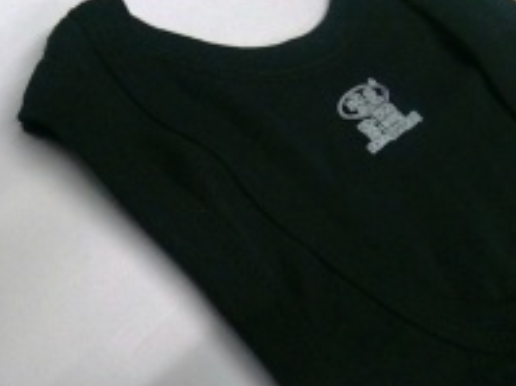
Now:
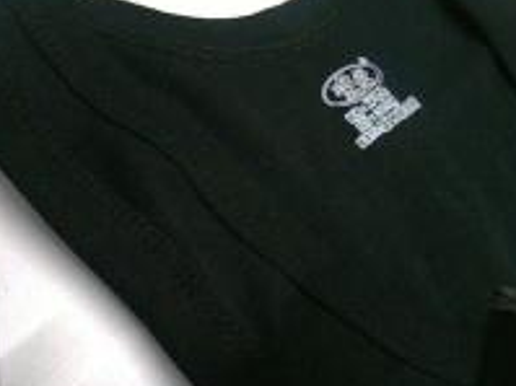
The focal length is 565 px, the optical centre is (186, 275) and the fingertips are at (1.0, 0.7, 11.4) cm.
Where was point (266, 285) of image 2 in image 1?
[296, 258]
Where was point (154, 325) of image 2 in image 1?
[208, 285]
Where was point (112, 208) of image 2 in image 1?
[174, 195]
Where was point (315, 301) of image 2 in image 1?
[336, 273]
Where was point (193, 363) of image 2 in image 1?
[239, 316]
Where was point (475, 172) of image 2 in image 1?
[469, 173]
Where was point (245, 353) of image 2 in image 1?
[281, 308]
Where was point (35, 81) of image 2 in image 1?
[110, 96]
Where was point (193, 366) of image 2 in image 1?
[239, 318]
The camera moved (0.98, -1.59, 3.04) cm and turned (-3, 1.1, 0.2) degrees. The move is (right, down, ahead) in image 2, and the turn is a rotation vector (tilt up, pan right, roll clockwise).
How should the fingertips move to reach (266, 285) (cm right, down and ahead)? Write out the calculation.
Match in image 1: (296, 258)
Lens distortion: small
Corrected for the turn = (296, 258) rotated by (3, -1.1, -0.2) degrees = (285, 228)
Disparity in y = 228 - 285 = -57 px
Pixels from centre = 228 - 275 = -47 px
Depth = (focal length × move down - pixels from centre × move ahead) / disparity = (565 × (-1.59) - (-47) × 3.04) / (-57) = (-898.35 - (-142.88)) / (-57) = -755.47 / (-57) = 13.3 cm
Right of the camera = (x - centre x) × depth / focal length = (266 - 186) × 13.3 / 565 = 1.9 cm
Down from the camera = (y - centre y) × depth / focal length = (285 - 275) × 13.3 / 565 = 0.2 cm
From the fingertips = (right, down, depth) - fingertips = (1.9, 0.2, 13.3) - (1.0, 0.7, 11.4) = (0.9, -0.5, 1.9) cm
Between the fingers? no
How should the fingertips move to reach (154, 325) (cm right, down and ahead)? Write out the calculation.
Match in image 1: (208, 285)
Lens distortion: small
Corrected for the turn = (208, 285) rotated by (3, -1.1, -0.2) degrees = (197, 255)
Disparity in y = 255 - 325 = -70 px
Pixels from centre = 255 - 275 = -20 px
Depth = (focal length × move down - pixels from centre × move ahead) / disparity = (565 × (-1.59) - (-20) × 3.04) / (-70) = (-898.35 - (-60.8)) / (-70) = -837.55 / (-70) = 12.0 cm
Right of the camera = (x - centre x) × depth / focal length = (154 - 186) × 12.0 / 565 = -0.7 cm
Down from the camera = (y - centre y) × depth / focal length = (325 - 275) × 12.0 / 565 = 1.1 cm
From the fingertips = (right, down, depth) - fingertips = (-0.7, 1.1, 12.0) - (1.0, 0.7, 11.4) = (-1.7, 0.4, 0.6) cm
Between the fingers? maybe
